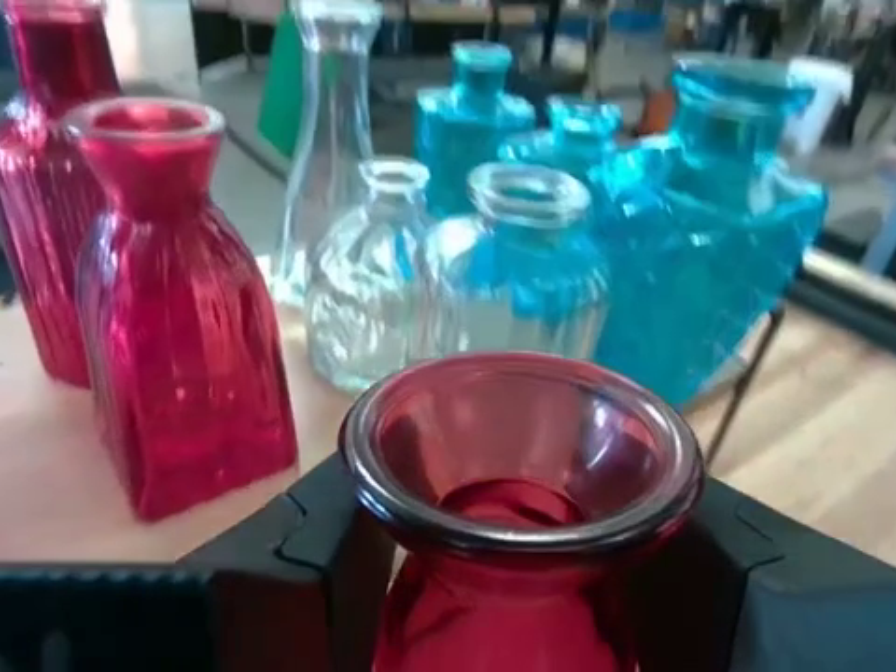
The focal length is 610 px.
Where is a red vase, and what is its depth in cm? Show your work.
Position in the image: (176, 308)
Edge pixels: (138, 99), (210, 496)
Apparent size = sqrt((210 - 138)^2 + (496 - 99)^2) = 403 px
Actual size: about 11.5 cm
Depth = focal length * actual size / apparent size = 610 * 11.5 / 403 = 17.4 cm
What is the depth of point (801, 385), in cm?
54.2
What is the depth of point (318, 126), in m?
0.25
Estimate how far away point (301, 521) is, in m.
0.07
